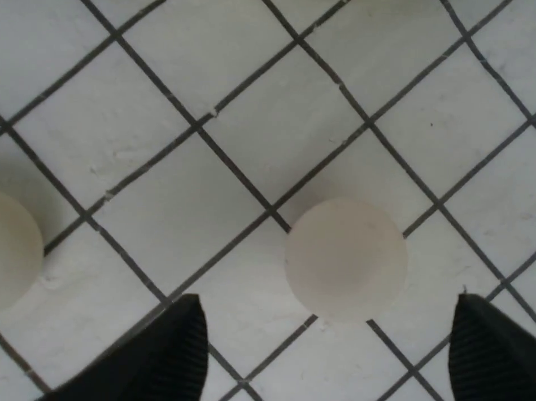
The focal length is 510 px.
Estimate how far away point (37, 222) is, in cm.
17.2
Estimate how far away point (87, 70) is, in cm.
17.4
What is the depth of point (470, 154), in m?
0.190
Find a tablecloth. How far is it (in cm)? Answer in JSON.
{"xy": [463, 79], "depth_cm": 18.9}
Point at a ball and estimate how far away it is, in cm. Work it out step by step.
Position in the image: (346, 260)
Opposite edges: (284, 253), (407, 268)
Span in the image = √((407 − 284)² + (268 − 253)²) = 124 px
Physical span ≈ 3.9 cm
Distance = focal length × physical span / span in the image = 510 × 3.9 / 124 = 16.0 cm
